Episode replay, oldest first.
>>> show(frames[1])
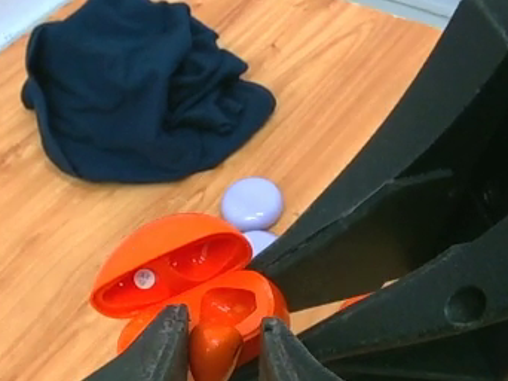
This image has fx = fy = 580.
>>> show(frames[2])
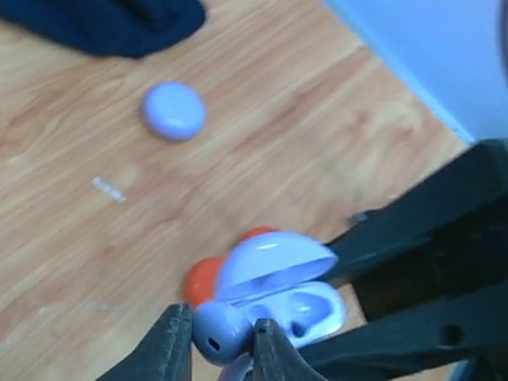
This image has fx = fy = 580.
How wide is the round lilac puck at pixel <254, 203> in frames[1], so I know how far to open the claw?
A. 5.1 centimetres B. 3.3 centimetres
A
